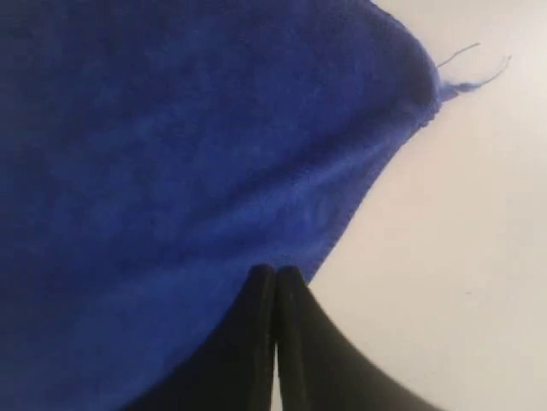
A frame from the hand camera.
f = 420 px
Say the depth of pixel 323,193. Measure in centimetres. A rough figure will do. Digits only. 23
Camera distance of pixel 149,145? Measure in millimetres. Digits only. 217
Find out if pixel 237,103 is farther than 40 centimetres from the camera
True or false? False
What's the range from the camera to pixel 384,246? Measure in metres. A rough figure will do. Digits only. 0.24
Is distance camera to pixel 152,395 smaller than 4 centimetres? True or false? False
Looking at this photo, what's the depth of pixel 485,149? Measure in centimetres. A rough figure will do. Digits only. 24
